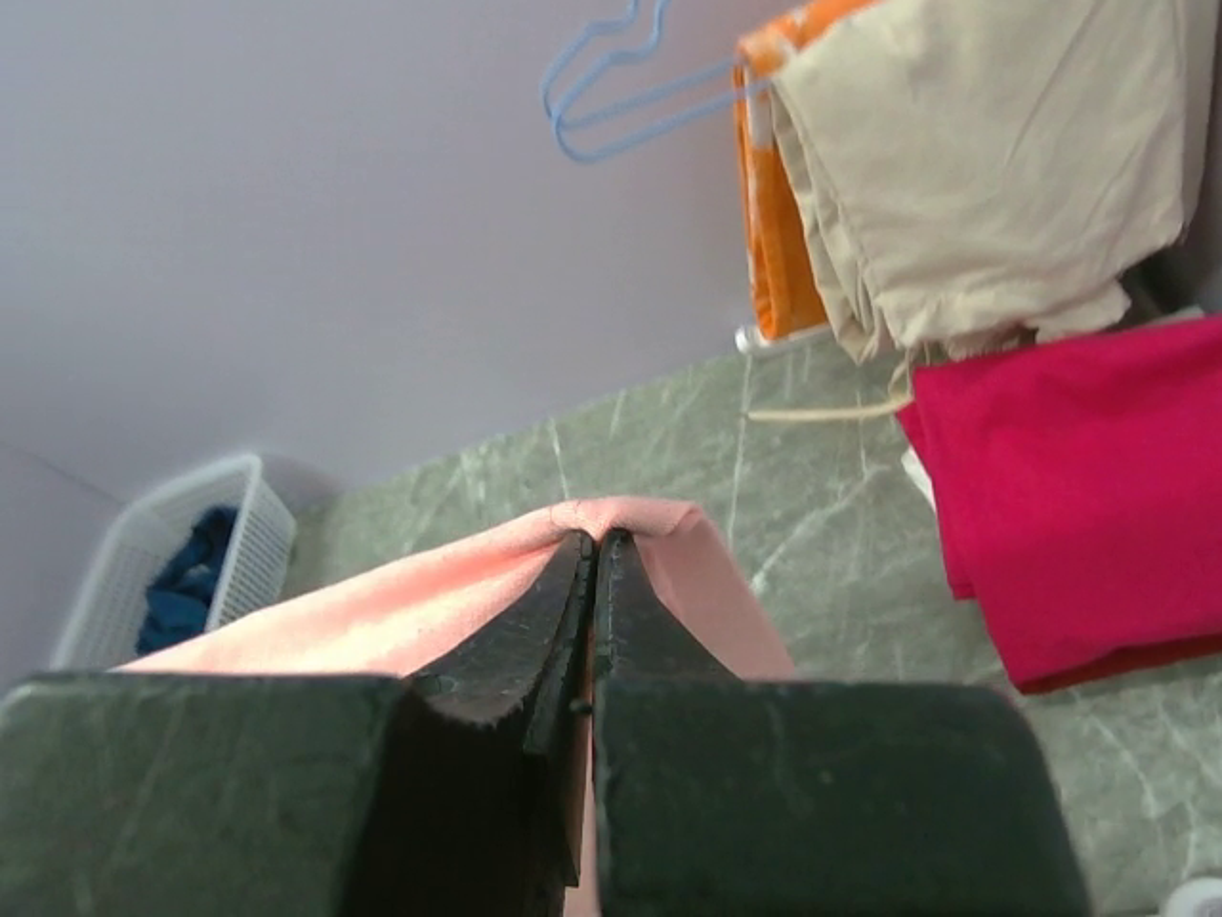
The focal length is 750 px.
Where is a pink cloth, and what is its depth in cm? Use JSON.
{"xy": [1072, 453], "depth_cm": 49.7}
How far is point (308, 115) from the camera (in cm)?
58.8
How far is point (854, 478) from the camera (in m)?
0.654
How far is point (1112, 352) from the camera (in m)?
0.480
